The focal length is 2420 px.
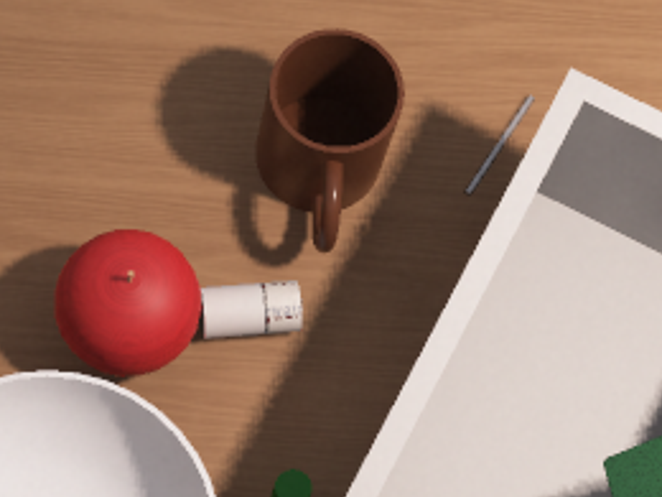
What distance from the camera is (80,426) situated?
1.19m

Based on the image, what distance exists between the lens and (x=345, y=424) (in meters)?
1.23

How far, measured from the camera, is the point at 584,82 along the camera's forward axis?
3.868 ft

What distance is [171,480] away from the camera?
3.876ft

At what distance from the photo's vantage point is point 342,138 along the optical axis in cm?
128.1

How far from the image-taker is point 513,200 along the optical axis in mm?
1154

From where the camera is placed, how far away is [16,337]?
1227 mm

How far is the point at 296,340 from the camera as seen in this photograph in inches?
48.98
